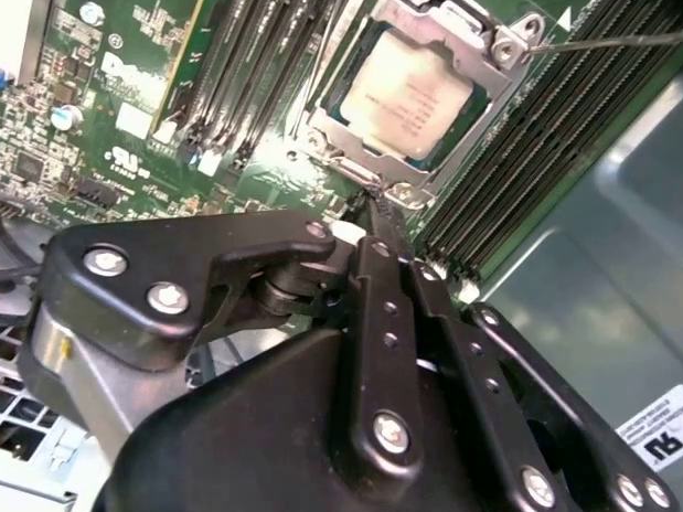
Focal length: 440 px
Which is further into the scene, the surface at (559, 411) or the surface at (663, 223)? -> surface at (663, 223)
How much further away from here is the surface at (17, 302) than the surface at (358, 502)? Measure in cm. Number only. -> 18.6
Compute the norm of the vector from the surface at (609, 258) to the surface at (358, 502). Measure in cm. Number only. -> 15.2
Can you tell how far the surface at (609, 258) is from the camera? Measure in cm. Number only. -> 16.9
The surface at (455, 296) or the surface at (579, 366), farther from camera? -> surface at (455, 296)
